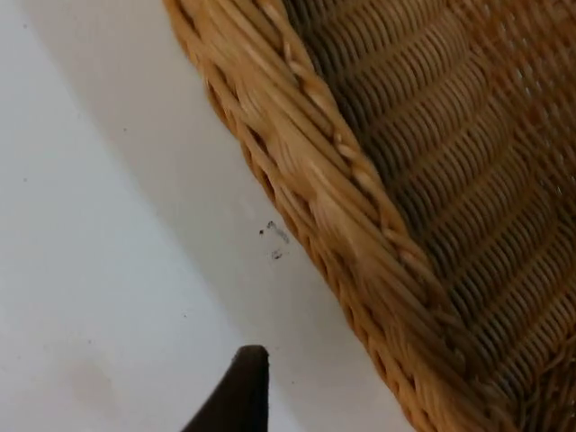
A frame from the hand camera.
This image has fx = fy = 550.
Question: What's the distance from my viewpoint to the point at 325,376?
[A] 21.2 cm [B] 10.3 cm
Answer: A

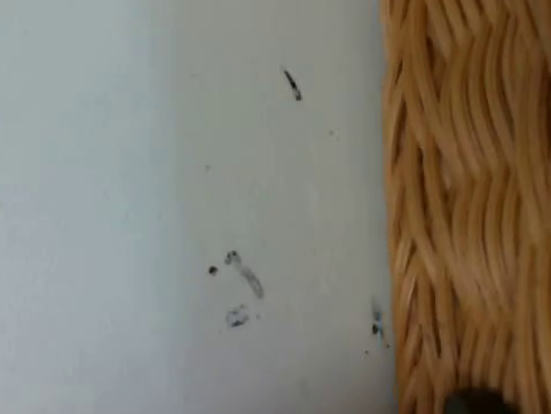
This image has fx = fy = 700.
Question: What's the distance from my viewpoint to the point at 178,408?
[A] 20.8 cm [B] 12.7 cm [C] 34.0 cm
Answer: B

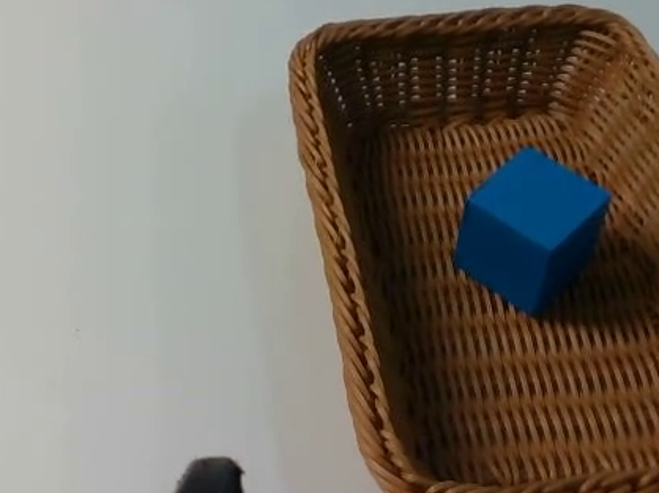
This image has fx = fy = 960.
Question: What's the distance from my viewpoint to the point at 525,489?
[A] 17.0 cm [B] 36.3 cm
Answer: B

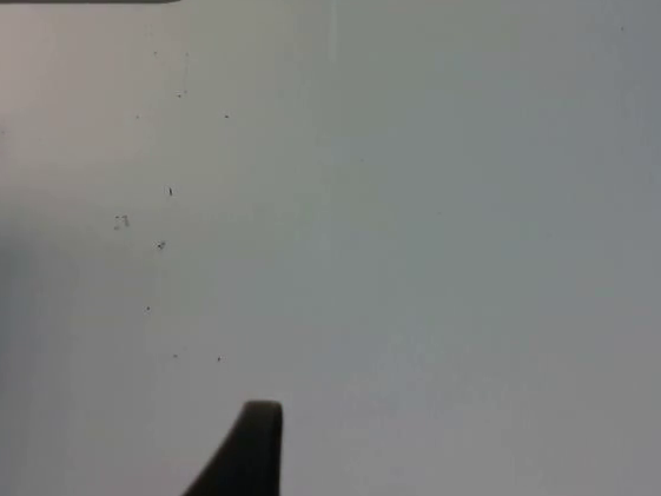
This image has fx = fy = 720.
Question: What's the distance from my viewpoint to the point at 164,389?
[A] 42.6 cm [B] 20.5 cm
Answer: A

